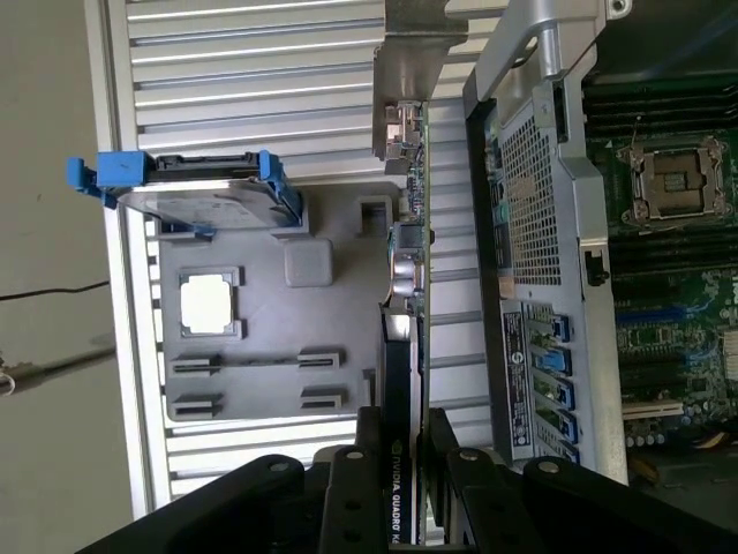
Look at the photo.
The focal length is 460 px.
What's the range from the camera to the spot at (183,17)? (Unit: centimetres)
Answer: About 41.5 centimetres from the camera.
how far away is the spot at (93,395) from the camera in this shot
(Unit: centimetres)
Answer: Estimated at 121.8 centimetres.
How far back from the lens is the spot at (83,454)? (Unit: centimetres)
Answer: Roughly 121.7 centimetres.
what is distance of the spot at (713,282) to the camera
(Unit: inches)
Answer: Estimated at 15.8 inches.
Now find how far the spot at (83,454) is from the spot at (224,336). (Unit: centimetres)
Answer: About 112.2 centimetres apart.
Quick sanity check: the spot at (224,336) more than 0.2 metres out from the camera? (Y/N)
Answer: Y
